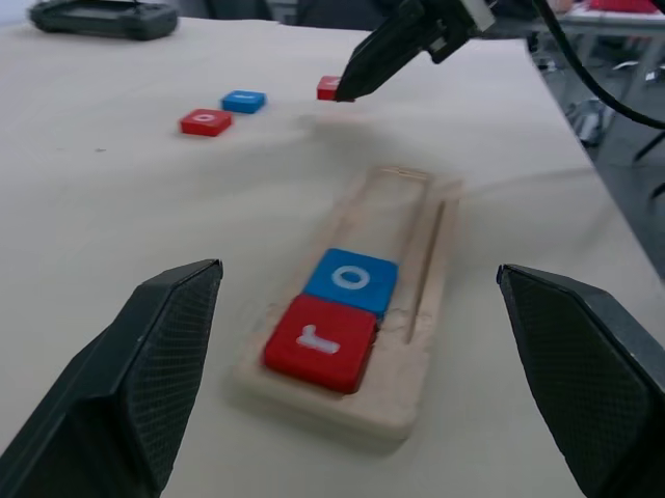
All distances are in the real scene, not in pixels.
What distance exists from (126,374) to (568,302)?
75 millimetres

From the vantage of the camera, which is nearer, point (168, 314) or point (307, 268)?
point (168, 314)

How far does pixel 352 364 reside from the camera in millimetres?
146

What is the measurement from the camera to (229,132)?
348mm

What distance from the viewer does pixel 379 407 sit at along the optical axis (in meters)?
0.142

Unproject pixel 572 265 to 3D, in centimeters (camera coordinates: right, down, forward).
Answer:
(13.0, 0.8, 22.2)

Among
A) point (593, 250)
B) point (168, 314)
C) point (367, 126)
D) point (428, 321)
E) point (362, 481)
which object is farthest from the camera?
point (367, 126)

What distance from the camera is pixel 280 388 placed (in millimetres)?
147

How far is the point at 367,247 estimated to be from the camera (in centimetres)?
22.1

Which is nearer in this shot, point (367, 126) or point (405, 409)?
point (405, 409)

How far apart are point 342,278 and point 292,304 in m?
0.027

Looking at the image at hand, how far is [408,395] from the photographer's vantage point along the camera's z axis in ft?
0.478

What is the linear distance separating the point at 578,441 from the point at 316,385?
92 mm

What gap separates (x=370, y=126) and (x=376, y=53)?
7.8 cm

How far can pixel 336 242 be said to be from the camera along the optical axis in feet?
0.734

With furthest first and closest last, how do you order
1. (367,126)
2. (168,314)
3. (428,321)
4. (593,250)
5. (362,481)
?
(367,126) > (593,250) > (428,321) > (362,481) > (168,314)

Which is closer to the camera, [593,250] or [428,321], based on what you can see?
[428,321]

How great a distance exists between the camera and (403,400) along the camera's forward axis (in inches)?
5.67

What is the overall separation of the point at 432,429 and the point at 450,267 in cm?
9.3

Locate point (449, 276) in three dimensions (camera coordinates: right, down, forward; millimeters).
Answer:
(59, 13, 207)

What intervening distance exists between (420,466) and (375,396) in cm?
2.6

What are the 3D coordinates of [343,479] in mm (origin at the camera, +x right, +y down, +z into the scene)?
(3, 72, 128)

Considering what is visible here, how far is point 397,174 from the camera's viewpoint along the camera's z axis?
0.951 ft
